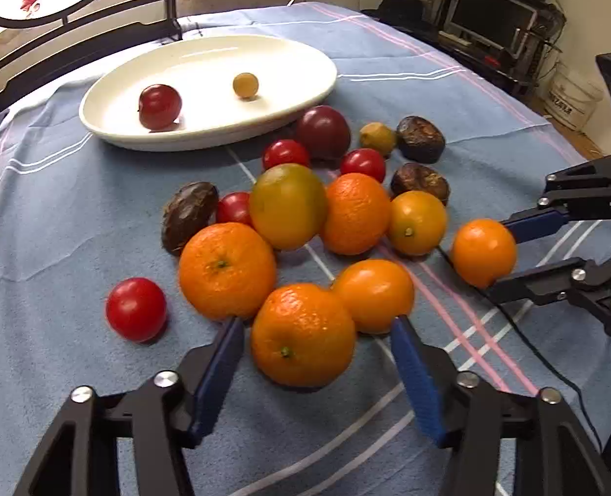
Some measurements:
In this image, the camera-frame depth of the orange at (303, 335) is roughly 10 centimeters.
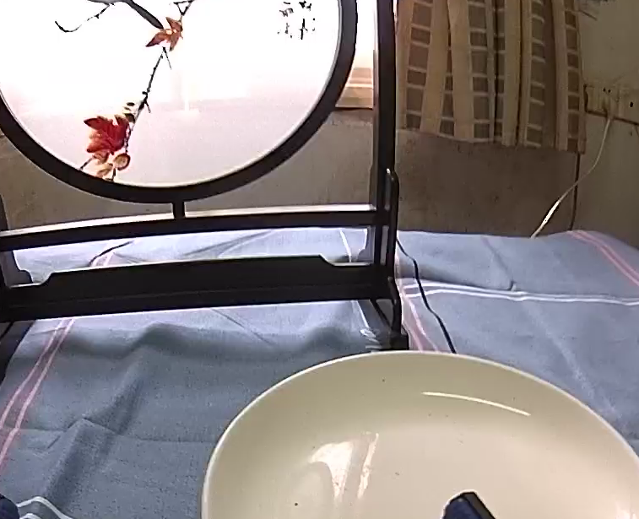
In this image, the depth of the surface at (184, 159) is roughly 40 centimeters.
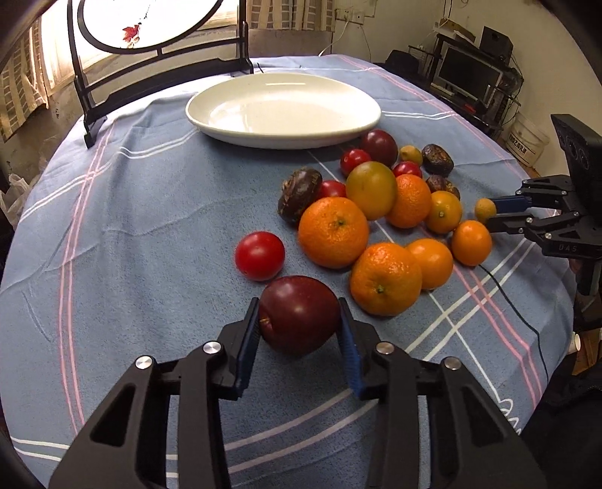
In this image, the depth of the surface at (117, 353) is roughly 10 centimeters.
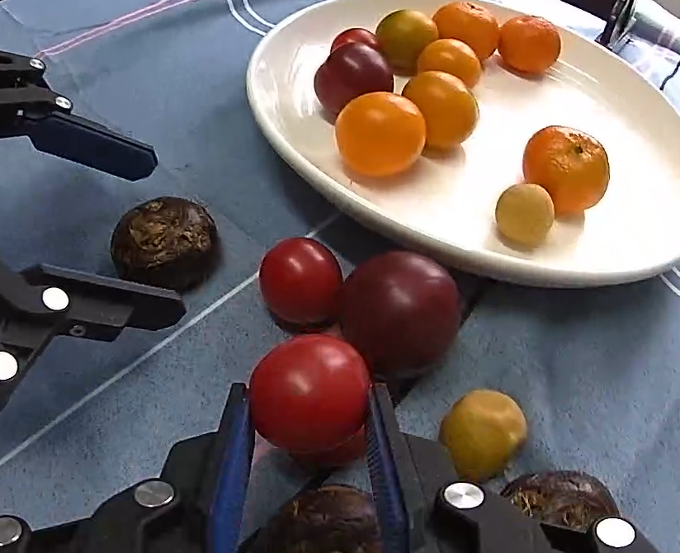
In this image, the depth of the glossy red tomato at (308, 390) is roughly 11 centimeters.
